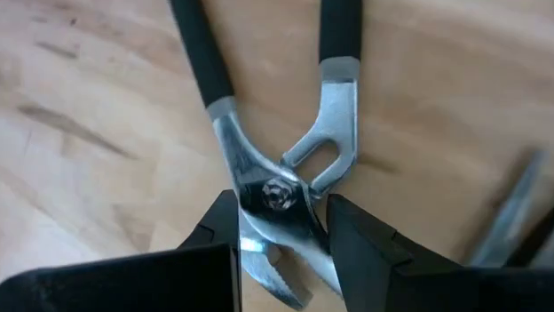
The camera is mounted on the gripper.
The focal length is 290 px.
1. What's the range from the camera to pixel [165, 150]?
14.2cm
2. How much farther from the camera is pixel [217, 40] than pixel [423, 207]?
2.3cm
3. What's the camera's distance to pixel [33, 158]?
18.5cm
4. How far off is pixel [217, 40] from pixel [386, 227]?
9.9cm
5. depth of pixel [206, 180]
13.4cm
6. which is nearer, pixel [242, 20] or pixel [386, 227]
Pixel [386, 227]
